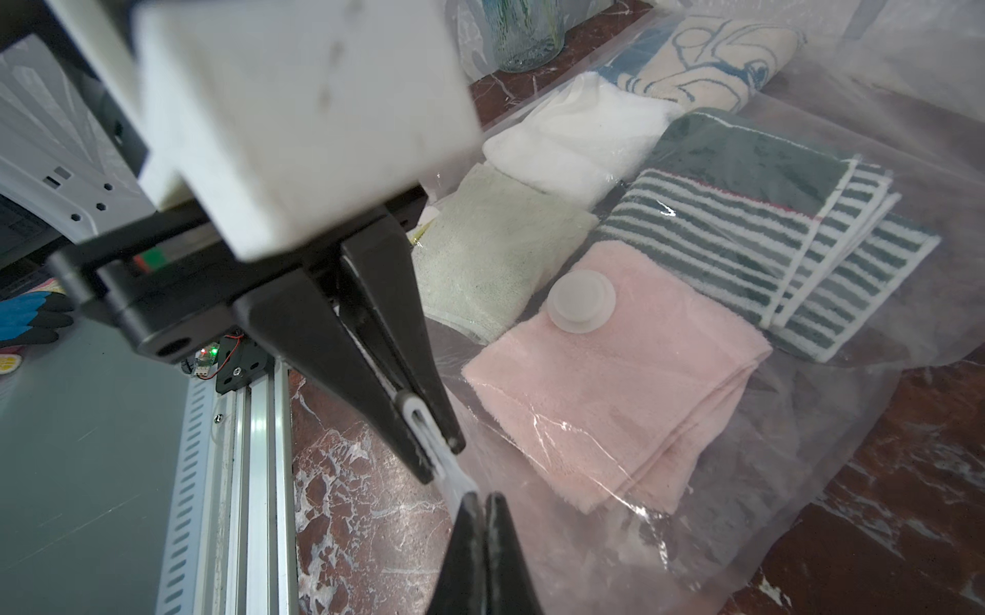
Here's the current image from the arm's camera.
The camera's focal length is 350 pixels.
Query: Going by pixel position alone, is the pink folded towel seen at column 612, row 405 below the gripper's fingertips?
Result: No
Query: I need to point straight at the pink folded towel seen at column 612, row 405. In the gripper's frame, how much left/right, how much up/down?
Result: Right 3.4 in, then down 2.8 in
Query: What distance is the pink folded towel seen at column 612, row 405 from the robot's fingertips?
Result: Around 6.6 in
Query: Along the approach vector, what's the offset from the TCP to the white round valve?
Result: Around 7.5 in
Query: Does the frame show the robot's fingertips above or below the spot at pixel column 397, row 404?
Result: Below
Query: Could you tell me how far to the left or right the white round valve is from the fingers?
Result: Right 3.0 in
